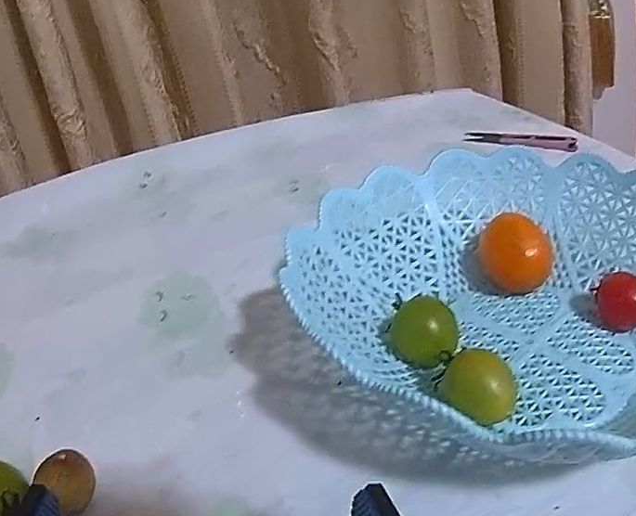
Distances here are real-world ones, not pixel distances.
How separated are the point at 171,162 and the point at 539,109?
33.26 inches

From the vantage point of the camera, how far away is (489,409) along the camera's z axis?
0.19 m

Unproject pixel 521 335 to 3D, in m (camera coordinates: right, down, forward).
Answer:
(0.094, 0.032, 0.248)

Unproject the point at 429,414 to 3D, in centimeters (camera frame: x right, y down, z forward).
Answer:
(3.1, 4.1, 15.0)

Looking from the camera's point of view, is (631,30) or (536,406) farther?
(631,30)

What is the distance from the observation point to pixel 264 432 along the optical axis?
22.0cm

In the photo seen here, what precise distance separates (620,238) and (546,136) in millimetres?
231

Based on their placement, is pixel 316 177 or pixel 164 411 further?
pixel 316 177

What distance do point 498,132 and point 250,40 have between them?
1.875 ft

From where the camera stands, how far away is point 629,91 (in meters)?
1.35

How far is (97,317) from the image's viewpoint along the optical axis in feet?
1.04

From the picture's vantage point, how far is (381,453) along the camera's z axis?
0.20 meters

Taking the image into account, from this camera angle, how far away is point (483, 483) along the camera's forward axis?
186mm

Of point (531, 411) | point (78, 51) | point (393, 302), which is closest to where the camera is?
point (531, 411)

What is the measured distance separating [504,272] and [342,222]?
83mm

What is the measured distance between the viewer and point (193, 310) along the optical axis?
30.8 centimetres

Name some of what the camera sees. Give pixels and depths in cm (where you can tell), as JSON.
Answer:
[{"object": "pen", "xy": [524, 139]}, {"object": "red tomato", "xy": [623, 299], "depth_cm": 23.4}, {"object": "orange fruit", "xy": [514, 251], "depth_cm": 26.7}]

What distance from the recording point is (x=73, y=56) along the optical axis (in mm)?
767
